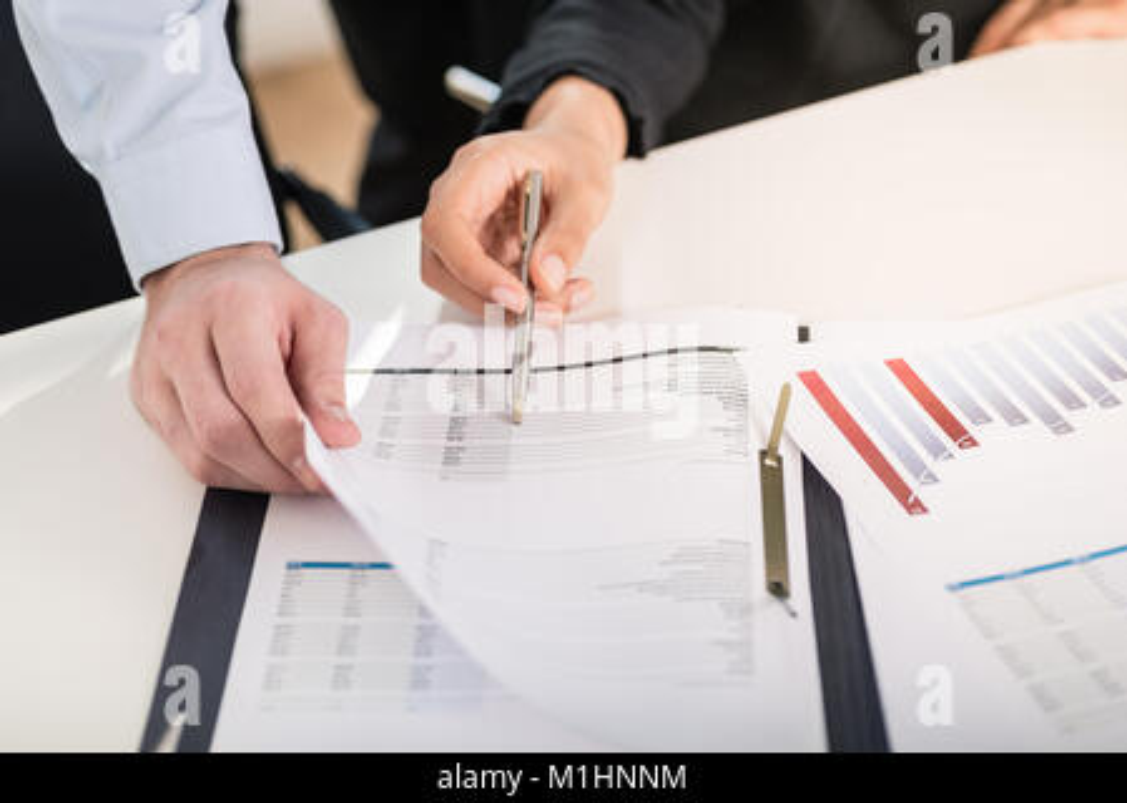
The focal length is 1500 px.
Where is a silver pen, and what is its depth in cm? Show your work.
Location: (528, 317)
Edge pixels: (518, 422), (533, 171)
Size in the image = √((533 − 518)² + (422 − 171)²) = 251 px
Physical size ≈ 12.5 cm
Depth = focal length × physical size ÷ size in the image = 1500 × 12.5 ÷ 251 = 74.7 cm
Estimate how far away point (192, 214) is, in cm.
72.7
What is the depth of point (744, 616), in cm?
61.0
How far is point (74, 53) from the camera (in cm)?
73.4
